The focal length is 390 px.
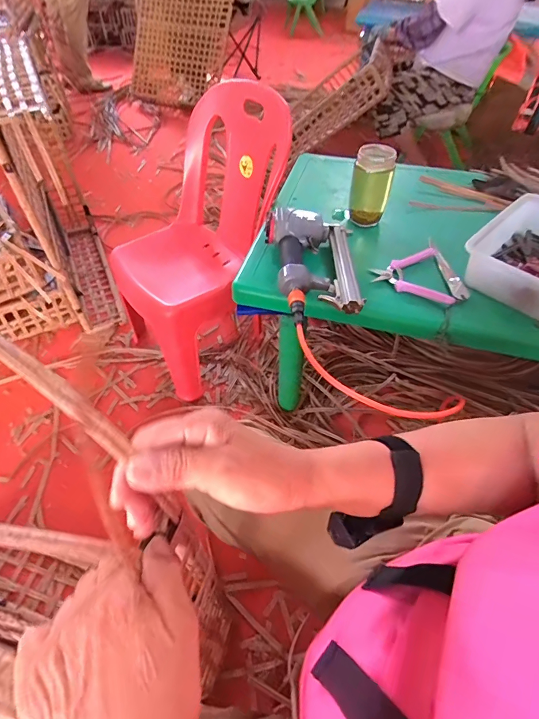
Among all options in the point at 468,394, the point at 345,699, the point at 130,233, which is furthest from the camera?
the point at 130,233

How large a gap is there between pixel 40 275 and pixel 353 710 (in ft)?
4.120

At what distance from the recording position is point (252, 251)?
76.2 cm

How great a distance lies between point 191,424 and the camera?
256mm

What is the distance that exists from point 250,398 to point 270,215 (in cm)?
54.5

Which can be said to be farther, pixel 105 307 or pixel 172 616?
pixel 105 307

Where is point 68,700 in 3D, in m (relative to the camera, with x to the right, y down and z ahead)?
(-0.100, 0.169, 0.196)

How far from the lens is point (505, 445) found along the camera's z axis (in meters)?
0.325

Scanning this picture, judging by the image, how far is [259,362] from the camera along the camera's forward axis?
1.230 meters

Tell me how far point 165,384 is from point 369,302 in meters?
0.708

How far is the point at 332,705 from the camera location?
0.307 m

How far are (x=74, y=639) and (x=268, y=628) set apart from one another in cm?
67.8

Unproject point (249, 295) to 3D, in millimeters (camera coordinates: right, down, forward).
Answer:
(-37, -115, 712)

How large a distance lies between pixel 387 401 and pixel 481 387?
0.288 metres

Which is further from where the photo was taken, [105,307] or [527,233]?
[105,307]

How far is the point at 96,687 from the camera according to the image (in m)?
0.195

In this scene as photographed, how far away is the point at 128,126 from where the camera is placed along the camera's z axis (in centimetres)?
244.1

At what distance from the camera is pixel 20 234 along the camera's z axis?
1.084 metres

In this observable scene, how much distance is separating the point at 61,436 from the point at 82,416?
0.921 metres

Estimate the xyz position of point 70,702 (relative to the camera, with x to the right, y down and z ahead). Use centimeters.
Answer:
(-9.8, 17.0, 19.5)

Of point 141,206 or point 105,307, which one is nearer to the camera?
point 105,307

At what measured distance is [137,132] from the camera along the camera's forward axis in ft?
8.018

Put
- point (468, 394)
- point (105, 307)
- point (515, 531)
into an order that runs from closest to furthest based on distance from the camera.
point (515, 531) < point (468, 394) < point (105, 307)
